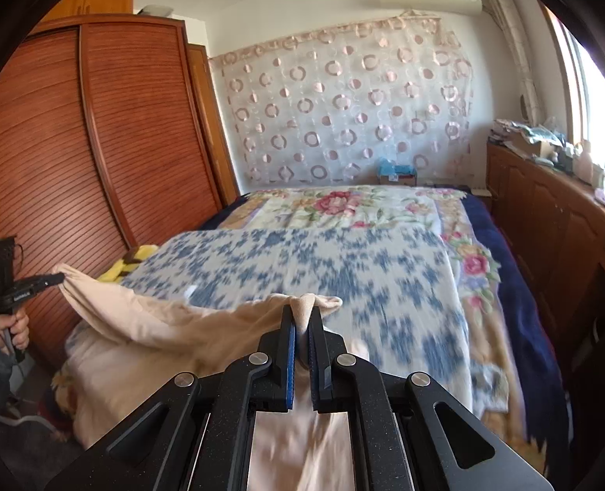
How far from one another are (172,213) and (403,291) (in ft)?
3.867

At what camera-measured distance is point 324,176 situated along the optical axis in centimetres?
212.4

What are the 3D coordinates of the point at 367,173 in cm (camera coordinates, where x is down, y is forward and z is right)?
(-63.2, 198.5, 56.5)

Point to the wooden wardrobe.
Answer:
[91, 167]

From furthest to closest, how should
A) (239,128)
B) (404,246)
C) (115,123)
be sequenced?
(239,128) > (115,123) > (404,246)

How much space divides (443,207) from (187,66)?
1.652m

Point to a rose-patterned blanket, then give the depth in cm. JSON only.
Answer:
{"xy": [344, 209], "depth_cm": 117.7}

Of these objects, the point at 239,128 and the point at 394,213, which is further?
the point at 239,128

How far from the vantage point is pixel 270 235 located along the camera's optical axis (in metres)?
0.508

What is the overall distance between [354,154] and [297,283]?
184.5 cm

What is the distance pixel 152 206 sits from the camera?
0.994 meters

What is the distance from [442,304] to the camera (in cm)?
25.8

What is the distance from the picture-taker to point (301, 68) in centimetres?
164.0

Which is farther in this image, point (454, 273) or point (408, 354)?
point (454, 273)

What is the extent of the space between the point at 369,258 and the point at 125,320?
341 millimetres

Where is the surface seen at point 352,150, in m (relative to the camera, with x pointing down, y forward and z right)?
(-0.818, 1.921, 0.432)

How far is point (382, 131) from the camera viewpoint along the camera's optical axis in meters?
1.758

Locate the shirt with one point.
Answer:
(157,323)

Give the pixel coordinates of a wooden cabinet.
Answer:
(548, 225)

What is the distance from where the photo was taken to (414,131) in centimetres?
165.8

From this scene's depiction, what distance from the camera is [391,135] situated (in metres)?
1.756
